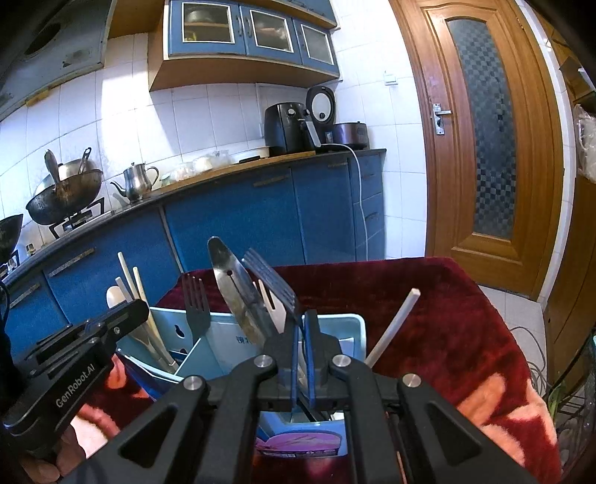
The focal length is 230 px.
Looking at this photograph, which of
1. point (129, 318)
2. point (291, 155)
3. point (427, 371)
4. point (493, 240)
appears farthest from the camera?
point (493, 240)

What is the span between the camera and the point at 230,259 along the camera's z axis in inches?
5.71

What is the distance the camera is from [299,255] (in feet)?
2.951

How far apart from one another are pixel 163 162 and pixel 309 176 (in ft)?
2.234

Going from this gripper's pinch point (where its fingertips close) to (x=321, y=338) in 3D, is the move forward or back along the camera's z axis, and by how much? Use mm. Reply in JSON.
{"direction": "back", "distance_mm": 35}

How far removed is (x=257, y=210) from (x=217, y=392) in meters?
0.686

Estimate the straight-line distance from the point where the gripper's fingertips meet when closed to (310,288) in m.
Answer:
0.244

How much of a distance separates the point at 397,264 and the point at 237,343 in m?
0.321

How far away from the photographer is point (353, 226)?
1.142 metres

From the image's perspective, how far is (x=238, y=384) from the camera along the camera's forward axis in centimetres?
6.4

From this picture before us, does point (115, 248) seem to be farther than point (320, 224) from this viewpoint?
No

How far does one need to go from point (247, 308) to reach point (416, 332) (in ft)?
0.685

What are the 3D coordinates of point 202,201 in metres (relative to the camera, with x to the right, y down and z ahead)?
(-0.262, -0.155, 0.575)

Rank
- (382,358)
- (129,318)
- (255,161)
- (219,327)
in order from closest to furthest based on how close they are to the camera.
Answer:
(129,318), (219,327), (382,358), (255,161)

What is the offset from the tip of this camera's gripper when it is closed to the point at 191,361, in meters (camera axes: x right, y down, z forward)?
(-0.083, 0.042, 0.020)

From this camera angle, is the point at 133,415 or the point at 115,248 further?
the point at 115,248

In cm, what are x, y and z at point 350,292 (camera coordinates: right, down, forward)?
(8.0, 5.1, 34.3)

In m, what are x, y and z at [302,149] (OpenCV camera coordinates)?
(0.019, -0.528, 1.014)

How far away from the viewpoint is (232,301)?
14.1cm

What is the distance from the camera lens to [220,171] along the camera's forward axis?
578 mm

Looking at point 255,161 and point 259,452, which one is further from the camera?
point 255,161

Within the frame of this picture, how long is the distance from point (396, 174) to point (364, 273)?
112.2 cm

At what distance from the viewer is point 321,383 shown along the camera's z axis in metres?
0.070

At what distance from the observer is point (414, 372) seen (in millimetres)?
192

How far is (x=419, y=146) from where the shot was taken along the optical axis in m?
1.054

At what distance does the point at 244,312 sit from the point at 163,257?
19.72 inches

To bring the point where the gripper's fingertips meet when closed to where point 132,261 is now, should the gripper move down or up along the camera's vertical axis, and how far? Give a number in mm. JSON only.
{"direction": "up", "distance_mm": 29}
